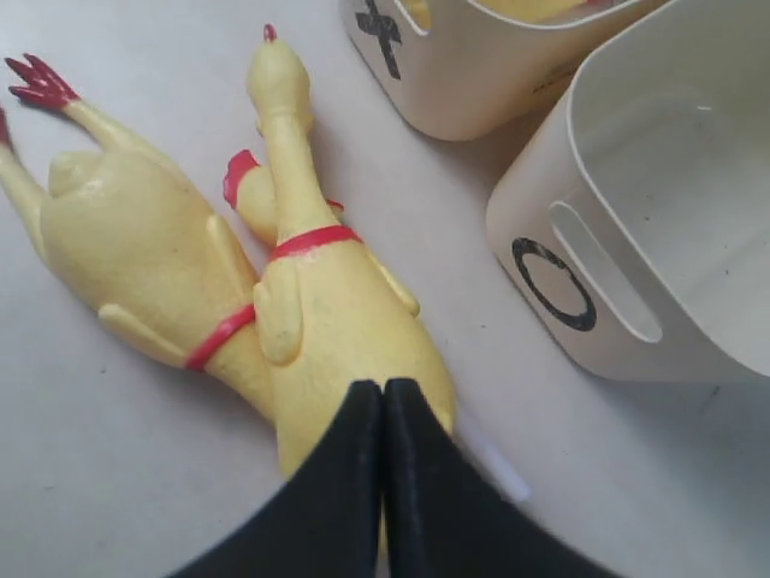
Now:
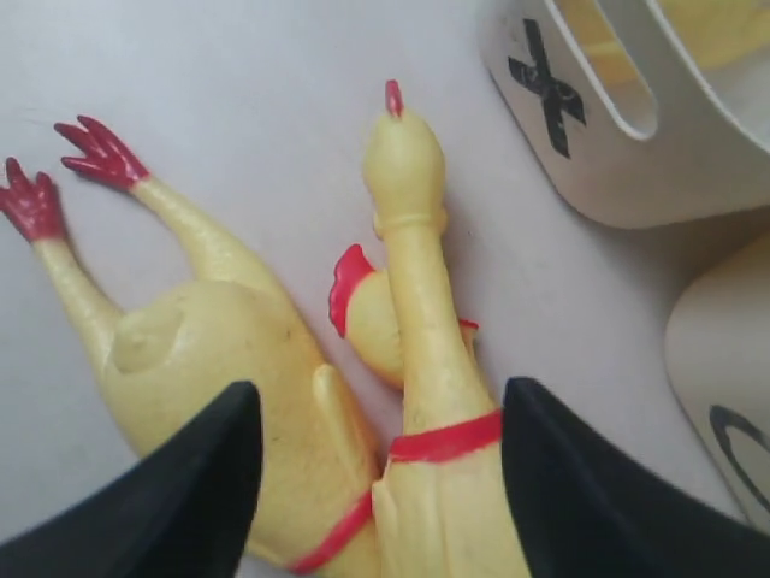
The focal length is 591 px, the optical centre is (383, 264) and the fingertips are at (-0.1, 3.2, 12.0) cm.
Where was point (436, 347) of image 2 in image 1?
[297, 186]
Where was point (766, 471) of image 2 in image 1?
[549, 278]
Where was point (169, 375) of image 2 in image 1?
[90, 194]
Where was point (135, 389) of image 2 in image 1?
[64, 207]
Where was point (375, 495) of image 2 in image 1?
[255, 293]
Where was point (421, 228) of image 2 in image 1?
[289, 116]
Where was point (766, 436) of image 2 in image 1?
[539, 241]
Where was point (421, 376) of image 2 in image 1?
[288, 207]
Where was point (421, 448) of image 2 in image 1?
[286, 250]
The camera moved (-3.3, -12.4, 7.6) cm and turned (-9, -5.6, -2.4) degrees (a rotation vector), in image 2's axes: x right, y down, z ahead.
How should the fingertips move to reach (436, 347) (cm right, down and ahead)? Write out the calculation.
Match in image 1: (297, 186)
Lens distortion: small
With the camera's turn undone = (297, 186) rotated by (9, 5.6, 2.4) degrees = (359, 87)
Shift in y = 87 - 347 = -260 px
Pixels from centre = 87 - 264 = -177 px
Depth = (focal length * move down - pixels from centre * move ahead) / shift = (591 * (-12.4) - (-177) * 7.6) / (-260) = (-7328.4 - (-1345.2)) / (-260) = -5983.2 / (-260) = 23.0 cm
Right of the camera = (x - centre x) * depth / focal length = (436 - 383) * 23.0 / 591 = 2.1 cm
Down from the camera = (y - centre y) * depth / focal length = (347 - 264) * 23.0 / 591 = 3.2 cm
From the fingertips = (right, down, depth) - fingertips = (2.1, 3.2, 23.0) - (-0.1, 3.2, 12.0) = (2.2, 0.0, 11.0) cm
Is that point where the fingertips would close? no
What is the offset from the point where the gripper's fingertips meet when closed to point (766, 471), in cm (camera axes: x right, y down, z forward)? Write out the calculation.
Match in image 1: (549, 278)
Lens distortion: small
With the camera's turn undone = (549, 278) rotated by (9, 5.6, 2.4) degrees = (616, 192)
Shift in y = 192 - 471 = -279 px
Pixels from centre = 192 - 264 = -72 px
Depth = (focal length * move down - pixels from centre * move ahead) / shift = (591 * (-12.4) - (-72) * 7.6) / (-279) = (-7328.4 - (-547.2)) / (-279) = -6781.2 / (-279) = 24.3 cm
Right of the camera: about 15.6 cm
Down from the camera: about 8.4 cm
From the fingertips = (right, down, depth) - fingertips = (15.6, 8.4, 24.3) - (-0.1, 3.2, 12.0) = (15.7, 5.2, 12.3) cm
Is that point where the fingertips would close? no
